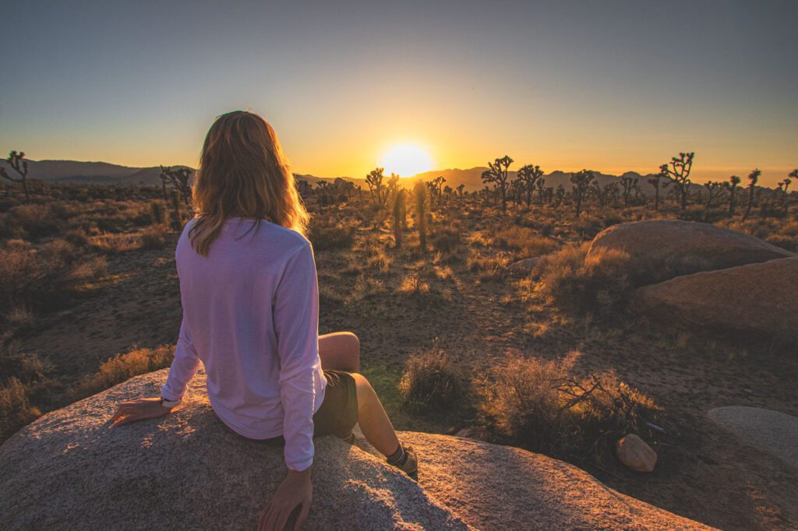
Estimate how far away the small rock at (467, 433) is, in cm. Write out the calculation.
Edge pixels: (452, 433), (488, 434)
Actual size ≈ 39.9 cm
Apparent size = √((488 - 452)² + (434 - 433)²) = 36 px
Focal length ≈ 350 px
Distance from the camera = focal length · actual size / apparent size = 350 · 39.9 / 36 = 387.9 cm
